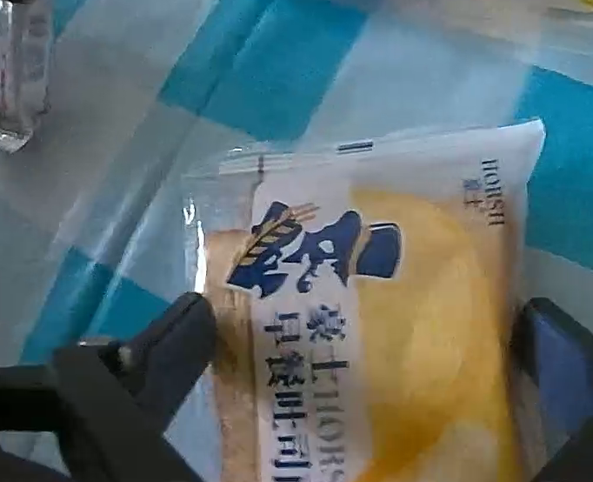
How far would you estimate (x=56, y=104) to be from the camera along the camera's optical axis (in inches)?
8.85

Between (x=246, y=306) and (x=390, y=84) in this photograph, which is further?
(x=390, y=84)

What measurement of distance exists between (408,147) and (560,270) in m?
0.063

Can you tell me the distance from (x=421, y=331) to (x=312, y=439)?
31 millimetres

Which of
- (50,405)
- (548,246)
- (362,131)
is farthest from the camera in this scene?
(362,131)

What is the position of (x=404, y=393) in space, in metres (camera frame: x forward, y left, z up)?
(0.125, -0.021, -0.030)

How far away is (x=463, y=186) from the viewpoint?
132 mm

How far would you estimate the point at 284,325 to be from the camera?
133mm

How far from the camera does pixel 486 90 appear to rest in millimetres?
188

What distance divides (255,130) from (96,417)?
138 millimetres

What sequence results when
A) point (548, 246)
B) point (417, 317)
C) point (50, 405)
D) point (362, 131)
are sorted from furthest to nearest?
1. point (362, 131)
2. point (548, 246)
3. point (417, 317)
4. point (50, 405)

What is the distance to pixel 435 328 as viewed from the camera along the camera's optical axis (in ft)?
0.415

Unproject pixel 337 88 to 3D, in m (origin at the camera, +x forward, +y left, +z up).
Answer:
(0.200, -0.013, 0.048)

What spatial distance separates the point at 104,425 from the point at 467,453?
7.5cm

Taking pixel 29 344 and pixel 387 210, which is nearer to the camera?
pixel 387 210

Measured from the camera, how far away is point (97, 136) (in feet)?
0.707

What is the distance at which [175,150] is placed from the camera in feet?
0.676

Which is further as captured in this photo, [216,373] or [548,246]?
[548,246]

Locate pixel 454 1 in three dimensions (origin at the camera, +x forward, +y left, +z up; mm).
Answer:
(200, -51, 78)

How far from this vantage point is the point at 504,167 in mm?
131

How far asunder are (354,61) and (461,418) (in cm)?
12.3

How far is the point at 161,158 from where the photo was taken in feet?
0.677

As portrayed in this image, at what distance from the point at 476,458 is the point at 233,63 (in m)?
0.149
